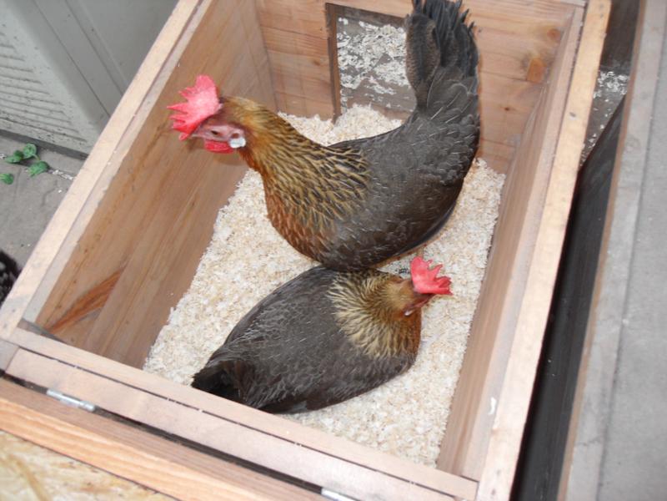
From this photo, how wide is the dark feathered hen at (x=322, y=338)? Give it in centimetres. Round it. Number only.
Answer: 16
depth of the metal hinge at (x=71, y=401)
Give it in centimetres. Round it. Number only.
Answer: 65
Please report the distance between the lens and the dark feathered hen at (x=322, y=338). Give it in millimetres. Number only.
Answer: 832
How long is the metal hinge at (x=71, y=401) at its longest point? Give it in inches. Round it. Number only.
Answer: 2
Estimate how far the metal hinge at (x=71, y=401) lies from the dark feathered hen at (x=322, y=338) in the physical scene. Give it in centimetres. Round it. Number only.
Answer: 30
